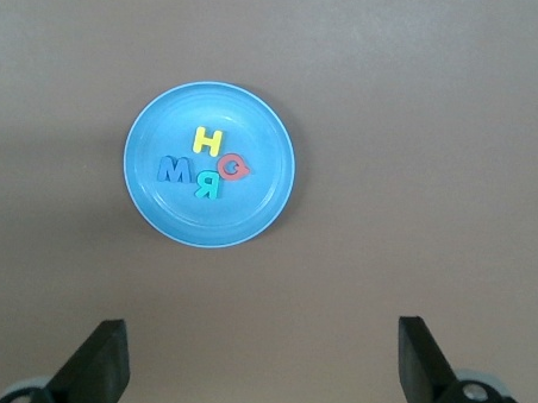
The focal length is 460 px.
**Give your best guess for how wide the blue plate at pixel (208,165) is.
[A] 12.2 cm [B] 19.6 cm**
B

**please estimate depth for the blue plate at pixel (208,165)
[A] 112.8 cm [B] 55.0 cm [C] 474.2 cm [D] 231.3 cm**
B

